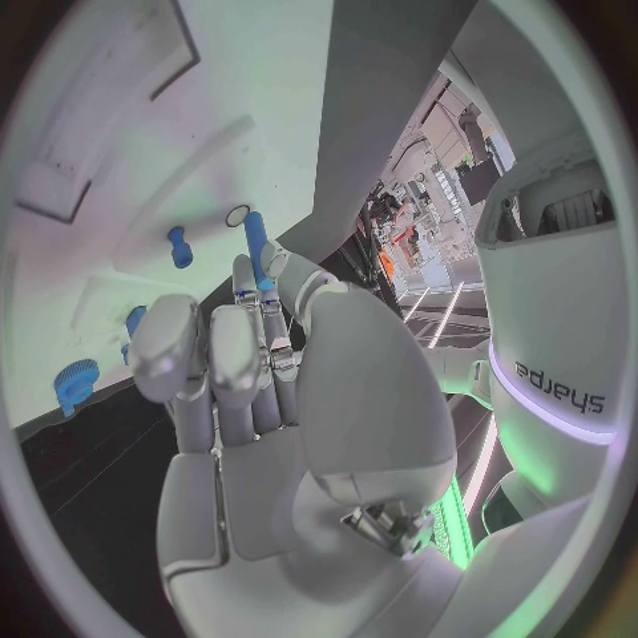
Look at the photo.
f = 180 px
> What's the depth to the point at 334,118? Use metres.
Roughly 0.105 m
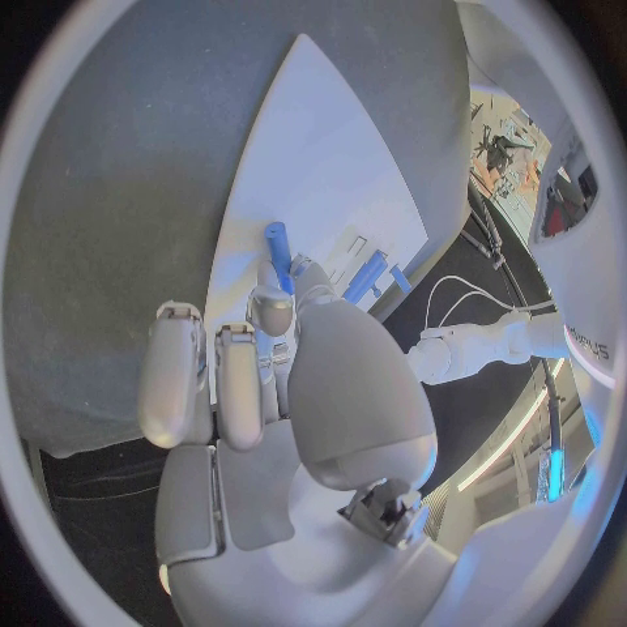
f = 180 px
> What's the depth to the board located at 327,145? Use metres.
Roughly 0.089 m
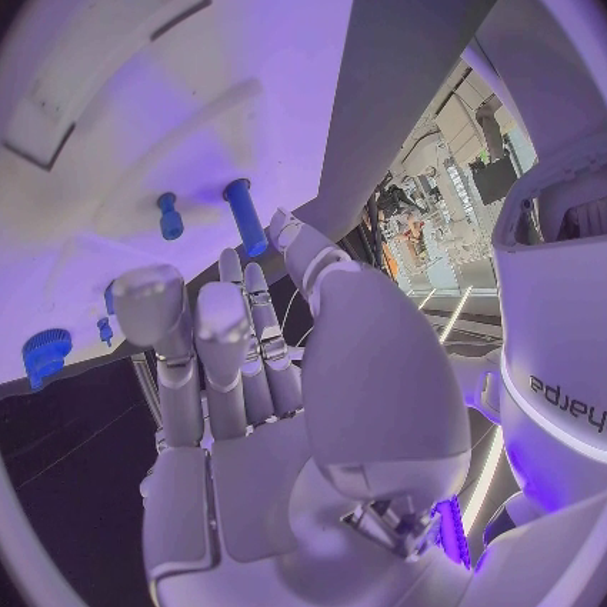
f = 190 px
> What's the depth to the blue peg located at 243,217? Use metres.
Roughly 0.122 m
